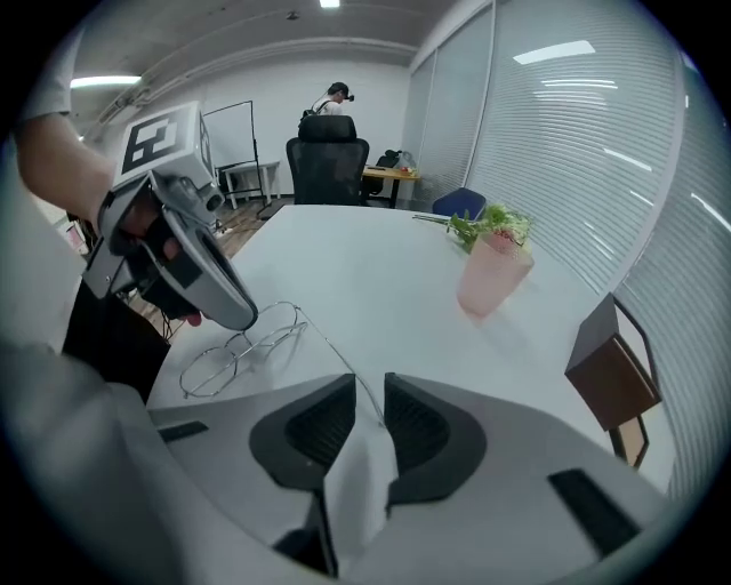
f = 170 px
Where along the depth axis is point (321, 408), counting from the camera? It's about 2.7 inches away.
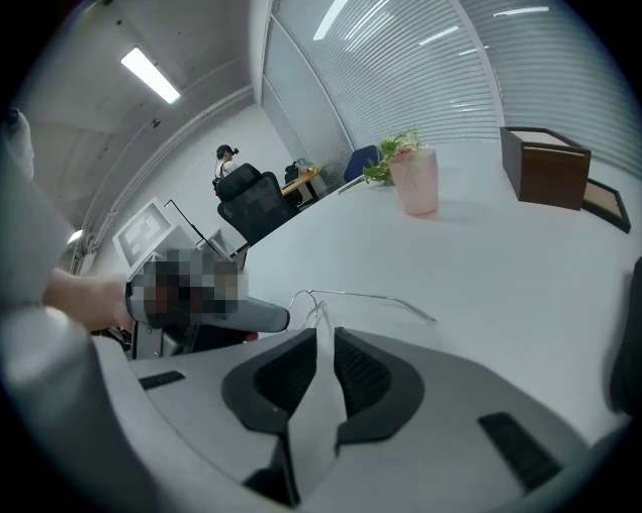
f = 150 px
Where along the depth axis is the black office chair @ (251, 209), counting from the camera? It's about 42.1 inches away.
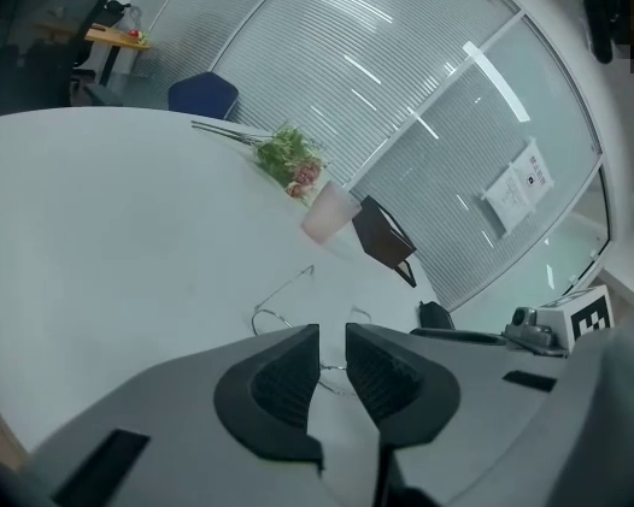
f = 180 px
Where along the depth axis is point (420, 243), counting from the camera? It's about 35.3 inches away.
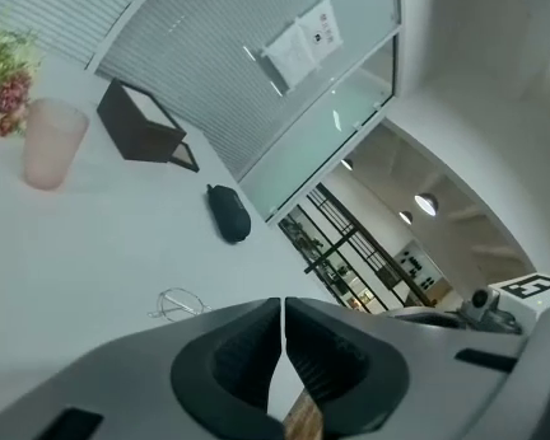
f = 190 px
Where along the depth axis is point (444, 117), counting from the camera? It's about 66.2 inches away.
